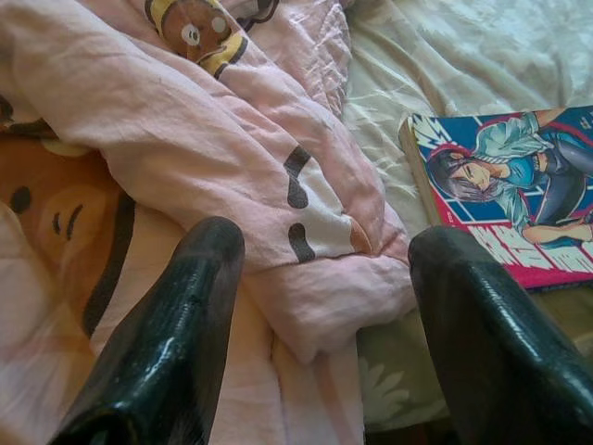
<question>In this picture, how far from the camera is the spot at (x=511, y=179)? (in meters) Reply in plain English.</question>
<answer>Along the camera's viewing axis, the spot at (x=511, y=179) is 0.295 m out.</answer>
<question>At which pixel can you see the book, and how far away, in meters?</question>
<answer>(x=506, y=189), 0.289 m</answer>
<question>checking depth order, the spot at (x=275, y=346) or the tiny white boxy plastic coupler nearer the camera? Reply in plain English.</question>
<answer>I can't see the tiny white boxy plastic coupler here.</answer>
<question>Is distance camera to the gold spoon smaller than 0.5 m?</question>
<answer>I can't see the gold spoon here.</answer>
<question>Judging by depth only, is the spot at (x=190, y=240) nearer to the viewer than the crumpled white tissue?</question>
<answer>I don't see a crumpled white tissue.</answer>
